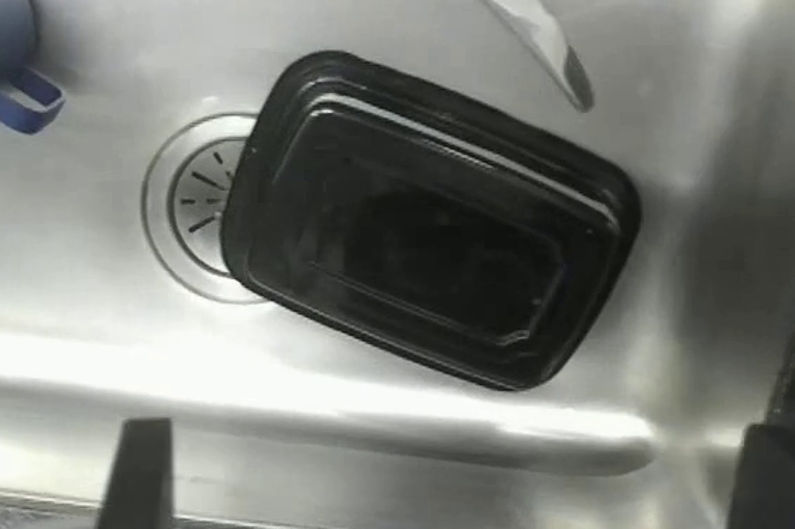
Guess the length of the black container.
I make the black container about 21 cm.
20 cm: is the black container wider than that? True or false?
False.
